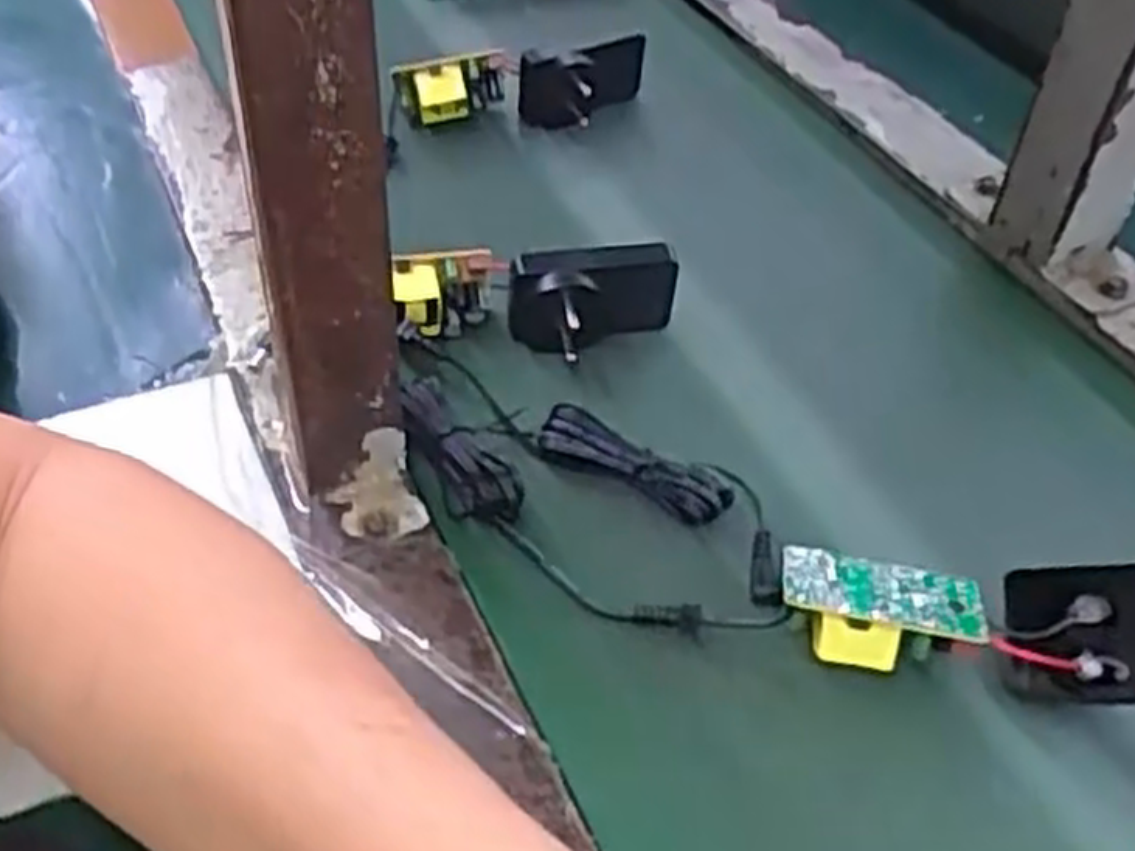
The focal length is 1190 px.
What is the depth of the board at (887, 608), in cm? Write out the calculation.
Opposite edges: (780, 594), (992, 635)
Physical size ≈ 7.2 cm
Size in pixels = √((992 - 780)² + (635 - 594)²) = 216 px
Depth = focal length × physical size / size in pixels = 1190 × 7.2 / 216 = 39.7 cm
